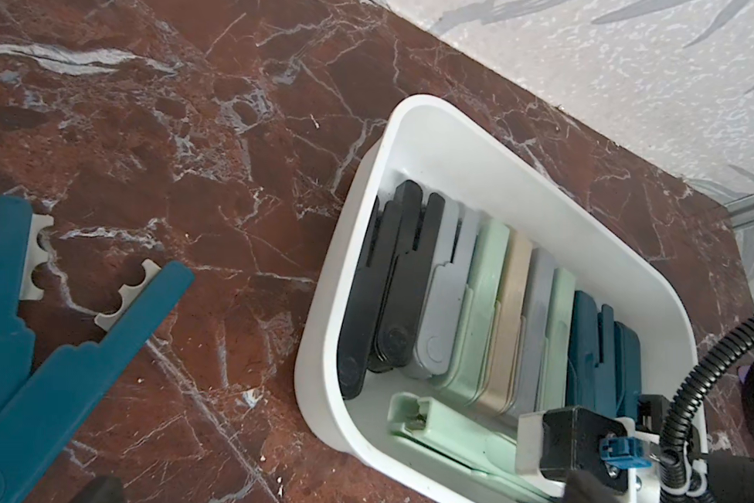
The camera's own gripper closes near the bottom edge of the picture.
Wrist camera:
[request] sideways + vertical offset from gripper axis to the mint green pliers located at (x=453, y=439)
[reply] 6.6 centimetres to the right / 16.3 centimetres down
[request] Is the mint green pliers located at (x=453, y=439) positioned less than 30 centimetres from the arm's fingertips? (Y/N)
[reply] Y
